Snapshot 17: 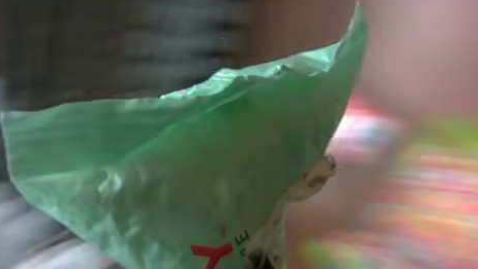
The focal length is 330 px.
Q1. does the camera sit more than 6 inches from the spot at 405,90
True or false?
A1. True.

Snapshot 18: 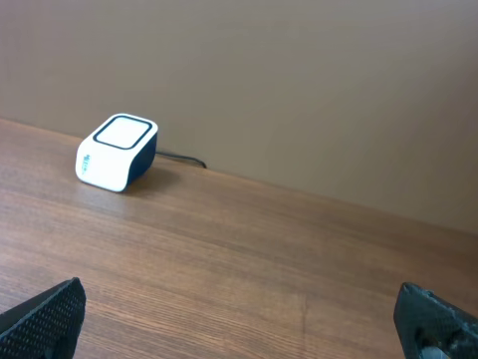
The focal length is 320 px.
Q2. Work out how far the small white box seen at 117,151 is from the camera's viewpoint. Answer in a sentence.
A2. The camera sees the small white box seen at 117,151 at a depth of 19.3 inches.

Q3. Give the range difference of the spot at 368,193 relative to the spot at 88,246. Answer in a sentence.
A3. From the camera, the spot at 368,193 is more distant than the spot at 88,246 by 9.7 inches.

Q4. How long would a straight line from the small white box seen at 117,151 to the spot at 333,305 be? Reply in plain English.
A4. Straight-line distance, the small white box seen at 117,151 to the spot at 333,305: 14.5 inches.

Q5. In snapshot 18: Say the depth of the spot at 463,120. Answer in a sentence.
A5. The spot at 463,120 has a depth from the camera of 21.5 inches.

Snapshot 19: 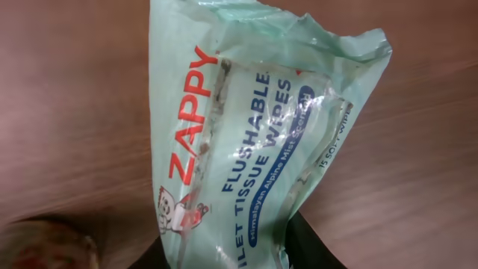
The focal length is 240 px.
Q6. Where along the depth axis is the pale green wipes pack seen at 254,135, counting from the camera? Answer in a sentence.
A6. The depth of the pale green wipes pack seen at 254,135 is 2.4 inches.

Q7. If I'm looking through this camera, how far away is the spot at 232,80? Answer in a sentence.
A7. The photo places the spot at 232,80 at a depth of 2.3 inches.

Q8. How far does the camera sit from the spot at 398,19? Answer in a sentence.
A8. From where the picture was taken, the spot at 398,19 is about 7.8 inches away.

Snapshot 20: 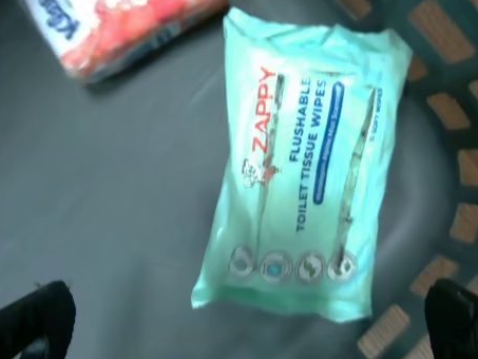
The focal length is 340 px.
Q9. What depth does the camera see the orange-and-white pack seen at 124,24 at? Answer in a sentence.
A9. The orange-and-white pack seen at 124,24 appears at a camera distance of 5.1 inches.

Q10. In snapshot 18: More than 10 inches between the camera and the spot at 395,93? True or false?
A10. True.

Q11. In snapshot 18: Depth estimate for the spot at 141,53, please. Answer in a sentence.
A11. Judging by eye, the spot at 141,53 is 22.8 inches from the camera.

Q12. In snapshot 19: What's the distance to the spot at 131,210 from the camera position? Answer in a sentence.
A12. The depth at the spot at 131,210 is 6.4 inches.

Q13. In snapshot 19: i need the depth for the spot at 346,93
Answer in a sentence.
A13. The spot at 346,93 lies at roughly 2.9 inches from the camera.

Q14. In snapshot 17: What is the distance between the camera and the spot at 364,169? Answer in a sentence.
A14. The depth at the spot at 364,169 is 11.9 inches.

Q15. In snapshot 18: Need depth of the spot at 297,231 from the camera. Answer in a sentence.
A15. The estimated depth of the spot at 297,231 from the camera is 20.0 inches.

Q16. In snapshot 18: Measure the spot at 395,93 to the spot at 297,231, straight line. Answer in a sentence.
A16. Taking depth into account, the spot at 395,93 and the spot at 297,231 are 11.4 inches apart.

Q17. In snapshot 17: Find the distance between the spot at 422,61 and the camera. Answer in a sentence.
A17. The estimated depth of the spot at 422,61 from the camera is 10.6 inches.

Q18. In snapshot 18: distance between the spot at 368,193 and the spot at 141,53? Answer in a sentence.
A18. The distance separating the spot at 368,193 and the spot at 141,53 is roughly 19.7 inches.

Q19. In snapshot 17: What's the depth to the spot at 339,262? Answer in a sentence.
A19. In camera coordinates, the spot at 339,262 has a depth of 12.6 inches.

